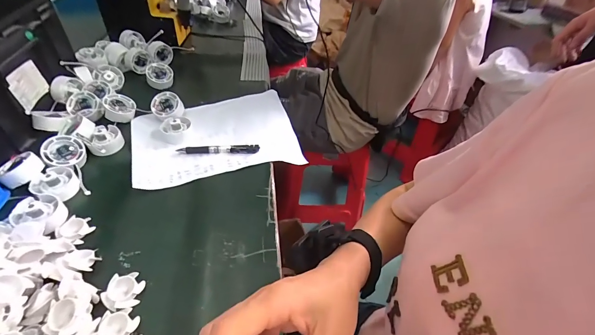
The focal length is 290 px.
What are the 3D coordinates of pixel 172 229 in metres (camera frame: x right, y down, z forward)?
(-0.169, 0.084, 0.399)

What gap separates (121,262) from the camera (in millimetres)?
365

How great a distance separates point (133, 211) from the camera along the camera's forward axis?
0.419 meters

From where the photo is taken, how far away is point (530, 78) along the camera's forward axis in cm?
116.9

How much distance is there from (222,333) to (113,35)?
0.861 meters

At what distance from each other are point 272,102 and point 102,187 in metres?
0.354

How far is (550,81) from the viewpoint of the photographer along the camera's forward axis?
0.722ft

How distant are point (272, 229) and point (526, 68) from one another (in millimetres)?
1342

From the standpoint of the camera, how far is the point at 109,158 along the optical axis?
0.514 meters

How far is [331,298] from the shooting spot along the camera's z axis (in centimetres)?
21.1

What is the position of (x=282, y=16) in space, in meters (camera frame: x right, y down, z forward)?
(-0.070, -0.682, 1.332)

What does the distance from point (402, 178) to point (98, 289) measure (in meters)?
1.290

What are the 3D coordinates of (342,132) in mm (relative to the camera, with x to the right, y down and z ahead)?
(134, -105, 875)

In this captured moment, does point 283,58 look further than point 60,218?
Yes

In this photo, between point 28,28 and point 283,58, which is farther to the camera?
point 283,58

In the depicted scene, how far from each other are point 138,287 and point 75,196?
190 mm

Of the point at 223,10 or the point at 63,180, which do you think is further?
the point at 223,10

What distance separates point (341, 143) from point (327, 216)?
1.255 feet

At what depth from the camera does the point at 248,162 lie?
50.0 cm

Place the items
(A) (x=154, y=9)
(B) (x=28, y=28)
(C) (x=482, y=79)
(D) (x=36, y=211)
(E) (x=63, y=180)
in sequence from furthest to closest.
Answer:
(C) (x=482, y=79) → (A) (x=154, y=9) → (B) (x=28, y=28) → (E) (x=63, y=180) → (D) (x=36, y=211)

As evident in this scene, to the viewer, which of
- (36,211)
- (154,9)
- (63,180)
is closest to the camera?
(36,211)

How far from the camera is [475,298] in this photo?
0.625 ft

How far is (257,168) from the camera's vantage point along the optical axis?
485 millimetres
